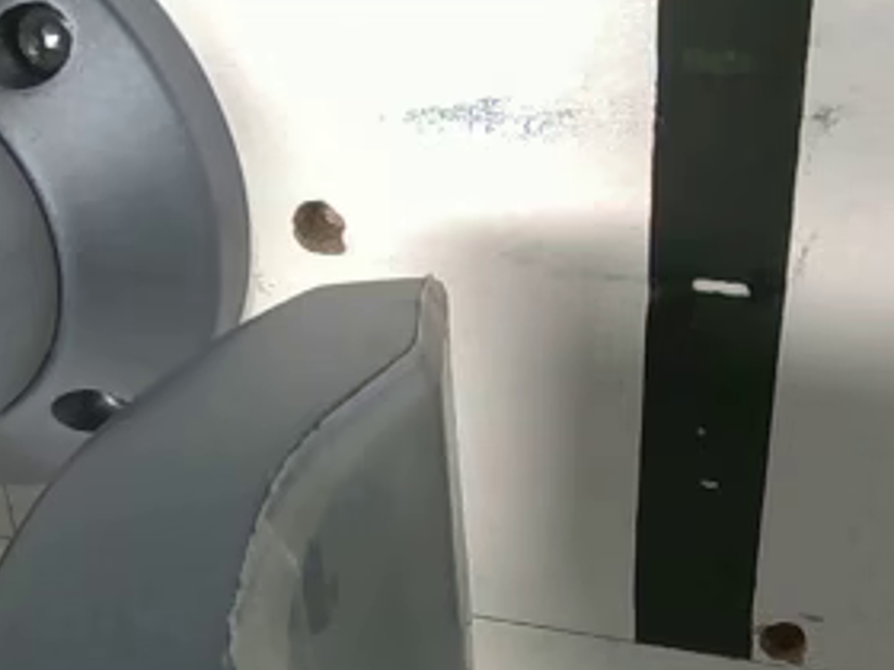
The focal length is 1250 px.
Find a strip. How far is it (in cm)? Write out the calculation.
Location: (729, 151)
Opposite edges: (654, 142), (800, 155)
Span in pixels = sqrt((800 - 654)**2 + (155 - 142)**2) = 147 px
Real span ~ 2.0 cm
Distance = focal length * real span / span in pixels = 1250 * 2.0 / 147 = 17.0 cm
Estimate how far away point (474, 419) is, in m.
0.207
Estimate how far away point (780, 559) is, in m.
0.203
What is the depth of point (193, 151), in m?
0.188
